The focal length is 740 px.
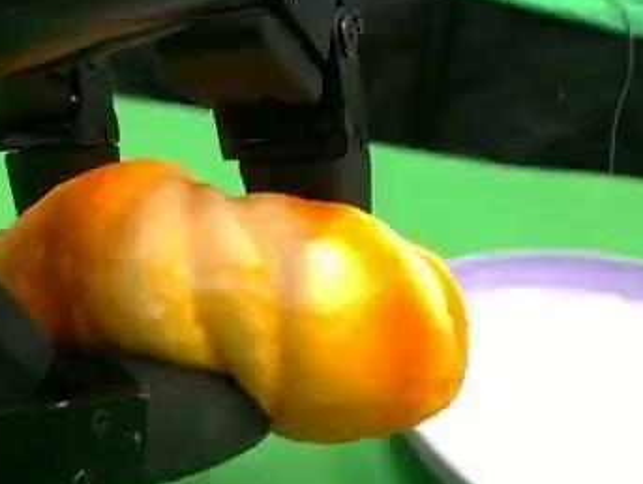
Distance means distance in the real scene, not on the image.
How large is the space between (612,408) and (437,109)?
0.732 metres

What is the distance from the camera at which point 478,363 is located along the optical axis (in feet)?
0.952

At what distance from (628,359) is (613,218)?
18.6cm

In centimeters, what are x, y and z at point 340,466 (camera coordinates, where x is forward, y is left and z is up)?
(23.3, -0.5, -6.9)

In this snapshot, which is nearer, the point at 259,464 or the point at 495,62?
the point at 259,464

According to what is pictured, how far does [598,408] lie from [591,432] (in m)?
0.016

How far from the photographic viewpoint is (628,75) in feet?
3.005

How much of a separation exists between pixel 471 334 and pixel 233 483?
12.5 cm

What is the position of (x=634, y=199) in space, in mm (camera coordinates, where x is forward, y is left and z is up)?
(509, -206, 29)

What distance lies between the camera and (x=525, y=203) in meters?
0.486

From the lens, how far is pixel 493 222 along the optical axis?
1.469ft

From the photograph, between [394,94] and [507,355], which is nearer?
[507,355]

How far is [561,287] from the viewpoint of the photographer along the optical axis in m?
0.340

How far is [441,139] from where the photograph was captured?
991 millimetres

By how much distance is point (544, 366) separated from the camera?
29.5 cm

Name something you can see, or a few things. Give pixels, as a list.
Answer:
- bread (240, 297)

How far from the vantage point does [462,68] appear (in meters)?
0.951

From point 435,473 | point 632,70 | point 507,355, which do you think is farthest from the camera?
point 632,70
